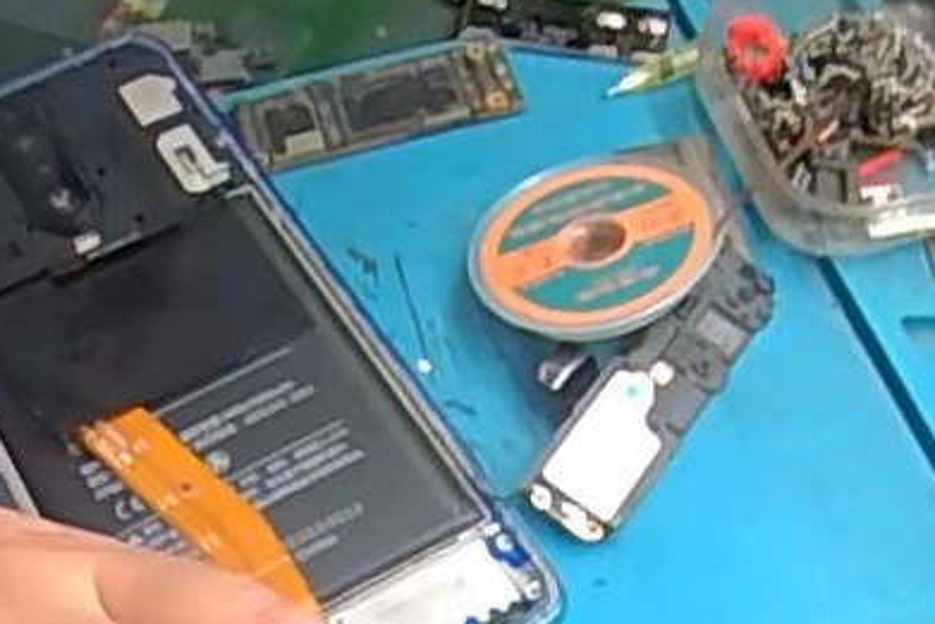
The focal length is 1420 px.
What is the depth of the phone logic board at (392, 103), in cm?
29.6
